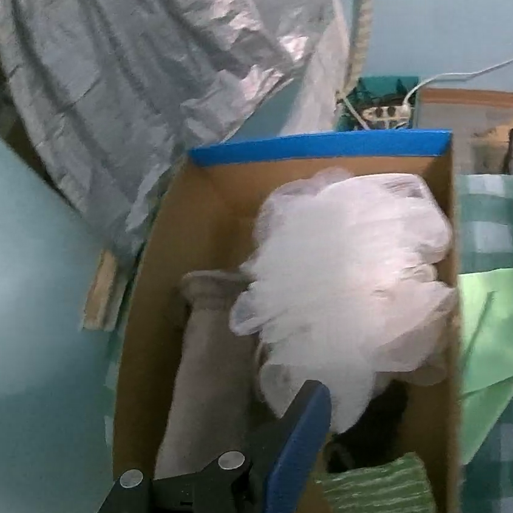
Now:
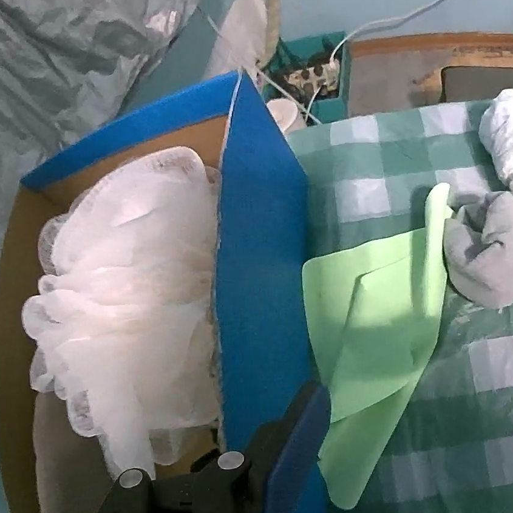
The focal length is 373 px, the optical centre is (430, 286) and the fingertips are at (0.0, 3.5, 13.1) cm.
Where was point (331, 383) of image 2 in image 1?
[465, 365]
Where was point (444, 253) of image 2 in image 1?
out of view
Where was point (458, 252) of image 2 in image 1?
out of view
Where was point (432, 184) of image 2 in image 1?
out of view
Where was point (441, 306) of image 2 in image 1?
out of view
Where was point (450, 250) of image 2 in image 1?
out of view
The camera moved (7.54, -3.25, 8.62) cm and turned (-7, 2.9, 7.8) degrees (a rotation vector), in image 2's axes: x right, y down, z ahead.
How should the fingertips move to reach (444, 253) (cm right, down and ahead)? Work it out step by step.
Match in image 1: out of view, so can't triangulate
Estimated depth: about 21.1 cm
Right of the camera = (x - centre x) * depth / focal length = (444 - 430) * 21.1 / 373 = 0.8 cm
Down from the camera = (y - centre y) * depth / focal length = (253 - 286) * 21.1 / 373 = -1.9 cm
From the fingertips = (right, down, depth) - fingertips = (0.8, -1.9, 21.1) - (0.0, 3.5, 13.1) = (0.8, -5.4, 8.0) cm
Between the fingers? no
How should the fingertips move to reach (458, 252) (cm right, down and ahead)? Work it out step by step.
Match in image 1: out of view, so can't triangulate
Estimated depth: about 19.9 cm
Right of the camera = (x - centre x) * depth / focal length = (458 - 430) * 19.9 / 373 = 1.5 cm
Down from the camera = (y - centre y) * depth / focal length = (252 - 286) * 19.9 / 373 = -1.8 cm
From the fingertips = (right, down, depth) - fingertips = (1.5, -1.8, 19.9) - (0.0, 3.5, 13.1) = (1.5, -5.3, 6.8) cm
Between the fingers? no
